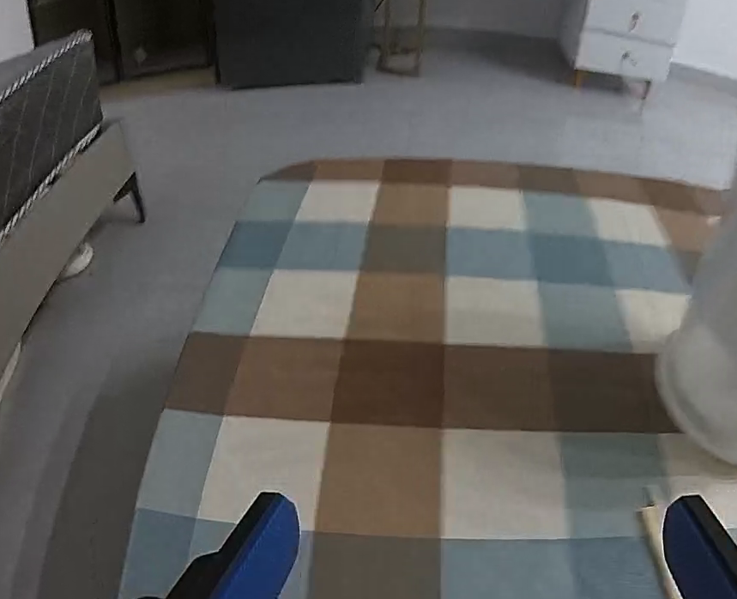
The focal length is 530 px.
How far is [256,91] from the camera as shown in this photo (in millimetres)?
1638

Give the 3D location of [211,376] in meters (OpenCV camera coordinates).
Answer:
(-0.097, 0.044, 0.313)

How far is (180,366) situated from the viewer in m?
0.319

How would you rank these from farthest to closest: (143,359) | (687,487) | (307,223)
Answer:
(143,359)
(307,223)
(687,487)

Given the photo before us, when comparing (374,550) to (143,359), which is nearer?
(374,550)

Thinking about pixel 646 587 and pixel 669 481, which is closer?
pixel 646 587

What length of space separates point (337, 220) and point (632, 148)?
1.220 metres

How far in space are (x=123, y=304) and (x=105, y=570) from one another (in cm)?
48.9

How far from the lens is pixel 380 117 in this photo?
1417mm

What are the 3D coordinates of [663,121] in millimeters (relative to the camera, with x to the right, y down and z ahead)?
(938, -627, 1493)

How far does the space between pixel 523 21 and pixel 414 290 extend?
1.983 meters

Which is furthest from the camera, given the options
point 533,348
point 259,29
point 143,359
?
point 259,29

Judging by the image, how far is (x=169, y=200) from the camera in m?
1.152

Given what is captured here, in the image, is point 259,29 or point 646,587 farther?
point 259,29

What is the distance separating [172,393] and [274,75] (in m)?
1.546

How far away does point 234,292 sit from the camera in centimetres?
36.7

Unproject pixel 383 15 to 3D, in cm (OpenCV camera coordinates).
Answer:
(0.9, -110.6, 185.3)

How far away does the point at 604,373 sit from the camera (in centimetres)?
29.6

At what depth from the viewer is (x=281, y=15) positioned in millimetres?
1474

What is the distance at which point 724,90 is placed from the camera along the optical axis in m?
1.865

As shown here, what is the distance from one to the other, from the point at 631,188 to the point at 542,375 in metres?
0.270

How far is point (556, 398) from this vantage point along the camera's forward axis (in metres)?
0.285

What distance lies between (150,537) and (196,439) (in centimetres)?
6.2
